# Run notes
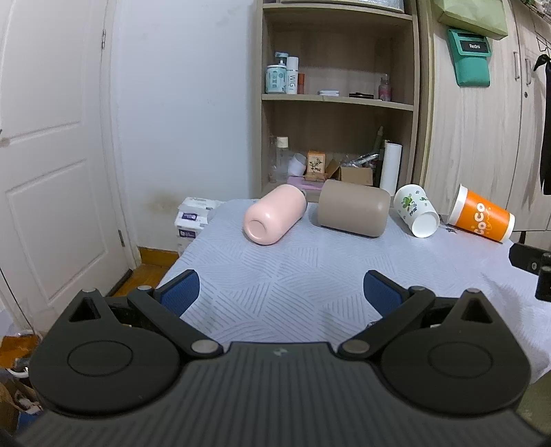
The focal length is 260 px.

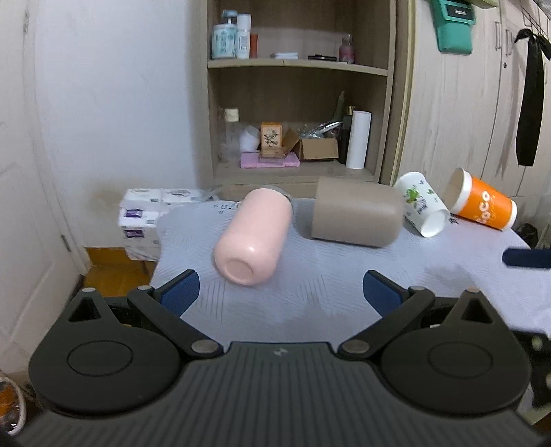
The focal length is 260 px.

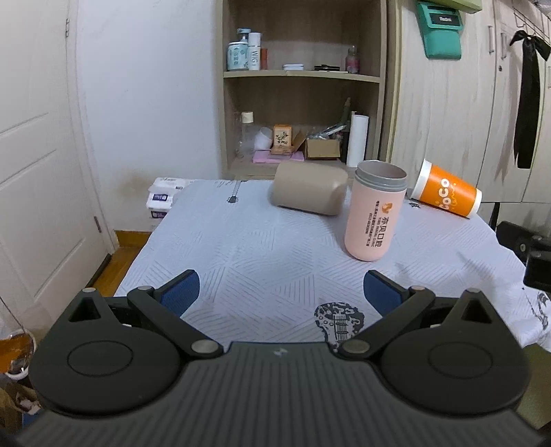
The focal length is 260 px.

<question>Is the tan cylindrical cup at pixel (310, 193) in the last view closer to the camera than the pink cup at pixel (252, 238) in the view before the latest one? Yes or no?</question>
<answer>no</answer>
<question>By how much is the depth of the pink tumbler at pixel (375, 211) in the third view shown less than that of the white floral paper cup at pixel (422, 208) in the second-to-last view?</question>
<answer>4.9 centimetres</answer>
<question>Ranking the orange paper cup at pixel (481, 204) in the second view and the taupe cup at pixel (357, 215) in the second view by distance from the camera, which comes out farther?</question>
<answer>the orange paper cup</answer>
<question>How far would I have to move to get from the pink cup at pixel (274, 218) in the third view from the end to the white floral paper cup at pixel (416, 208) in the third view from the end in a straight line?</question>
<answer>about 23.4 centimetres</answer>
